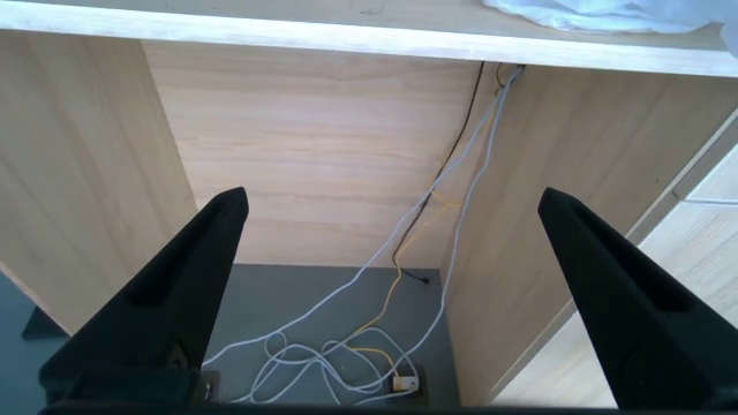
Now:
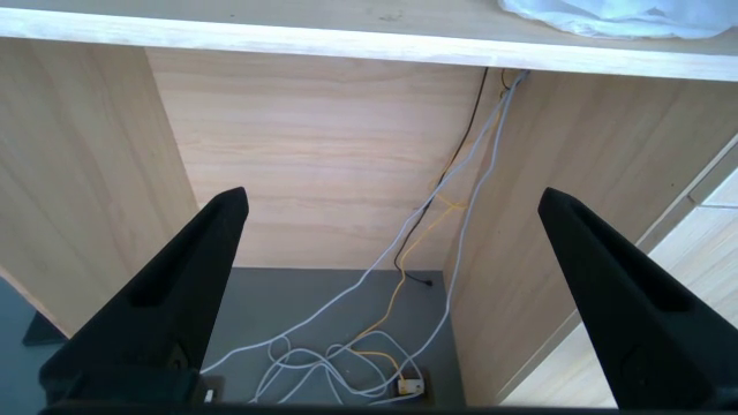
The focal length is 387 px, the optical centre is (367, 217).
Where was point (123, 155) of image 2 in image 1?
[120, 149]
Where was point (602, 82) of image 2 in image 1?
[593, 79]
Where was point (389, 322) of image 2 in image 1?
[385, 319]
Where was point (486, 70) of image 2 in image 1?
[481, 68]
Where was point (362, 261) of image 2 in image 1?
[358, 258]
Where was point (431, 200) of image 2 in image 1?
[428, 197]
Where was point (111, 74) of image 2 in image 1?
[107, 69]
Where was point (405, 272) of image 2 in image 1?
[402, 270]
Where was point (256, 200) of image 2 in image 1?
[254, 196]
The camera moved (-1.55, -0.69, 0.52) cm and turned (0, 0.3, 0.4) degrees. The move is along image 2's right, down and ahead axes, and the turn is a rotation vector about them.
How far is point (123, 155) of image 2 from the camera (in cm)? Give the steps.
Same point in image 1: (120, 149)
Lens distortion: small
Without the rotation = (120, 149) rotated by (0, -0.3, -0.4) degrees = (117, 151)
Parallax in x = 117 - 123 = -6 px, too small to triangulate
Estimated depth ~ 69.7 cm
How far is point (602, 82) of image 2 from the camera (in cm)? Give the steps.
Same point in image 1: (593, 79)
Lens distortion: small
Without the rotation = (593, 79) rotated by (0, -0.3, -0.4) degrees = (589, 78)
Parallax in x = 589 - 602 = -13 px
Pixels from centre = 589 - 367 = 222 px
Depth = (focal length * move right - pixels from centre * move ahead) / parallax = (387 * (-1.55) - 222 * 0.52) / (-13) = (-599.85 - 115.44) / (-13) = -715.29 / (-13) = 55.0 cm
